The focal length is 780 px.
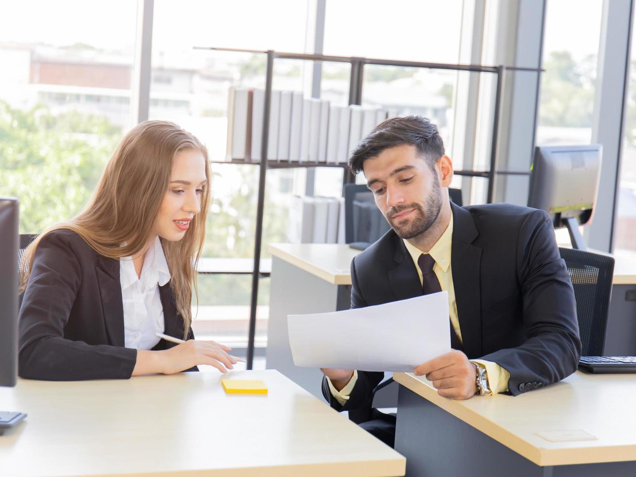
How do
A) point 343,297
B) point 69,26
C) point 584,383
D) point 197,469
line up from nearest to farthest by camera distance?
point 197,469 → point 584,383 → point 343,297 → point 69,26

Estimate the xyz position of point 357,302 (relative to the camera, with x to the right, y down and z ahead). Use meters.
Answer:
(0.10, 0.16, 1.98)

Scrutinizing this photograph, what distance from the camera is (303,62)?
4.28 m

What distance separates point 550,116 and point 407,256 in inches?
108

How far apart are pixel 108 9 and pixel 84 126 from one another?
598mm

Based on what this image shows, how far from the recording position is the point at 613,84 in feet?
12.9

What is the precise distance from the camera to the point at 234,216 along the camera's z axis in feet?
13.9

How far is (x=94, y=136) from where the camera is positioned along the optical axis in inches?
157

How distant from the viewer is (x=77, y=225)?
5.99 ft

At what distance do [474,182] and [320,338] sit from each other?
3.42m

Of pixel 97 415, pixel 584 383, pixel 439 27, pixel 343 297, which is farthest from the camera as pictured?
pixel 439 27

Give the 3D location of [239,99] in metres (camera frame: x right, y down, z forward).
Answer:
(-0.36, -0.64, 3.61)

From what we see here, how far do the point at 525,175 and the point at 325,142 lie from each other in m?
1.28

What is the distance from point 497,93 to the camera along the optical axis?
402 cm

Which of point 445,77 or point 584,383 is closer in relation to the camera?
point 584,383

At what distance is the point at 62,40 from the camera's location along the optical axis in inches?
153

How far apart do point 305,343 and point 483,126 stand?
3.45 m

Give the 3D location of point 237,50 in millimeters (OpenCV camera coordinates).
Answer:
(-370, -859, 3588)

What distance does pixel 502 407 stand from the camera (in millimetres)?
1450

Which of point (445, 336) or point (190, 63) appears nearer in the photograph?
point (445, 336)

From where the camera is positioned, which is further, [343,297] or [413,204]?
[343,297]

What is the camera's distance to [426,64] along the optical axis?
12.8ft

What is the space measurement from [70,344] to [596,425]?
40.3 inches
